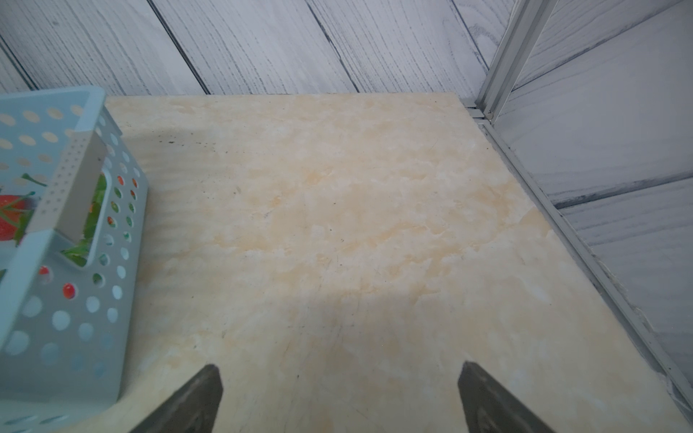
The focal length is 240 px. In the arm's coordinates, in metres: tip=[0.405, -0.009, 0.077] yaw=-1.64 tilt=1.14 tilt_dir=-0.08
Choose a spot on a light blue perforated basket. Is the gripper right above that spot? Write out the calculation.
Light blue perforated basket: at (63, 337)
Going straight down, the gripper lands at: (340, 386)
Offset right in the picture ≈ -0.124 m
Offset up in the picture ≈ 0.008 m
Picture right, in the arm's axes = (cos(yaw), sin(yaw)) = (cos(-1.64), sin(-1.64)) = (-0.069, -0.998)
Picture up, in the arm's axes = (-sin(yaw), cos(yaw)) = (0.998, -0.069)
Move = offset right * picture right + offset up * picture up = -0.124 * (-0.069, -0.998) + 0.008 * (0.998, -0.069) = (0.017, 0.123) m
New position = tip + move = (0.405, -0.009) + (0.017, 0.123) = (0.422, 0.114) m
Distance to move = sqrt(0.017^2 + 0.123^2) = 0.124 m
Lined up (within 0.02 m)? 0.124 >= 0.02, so no
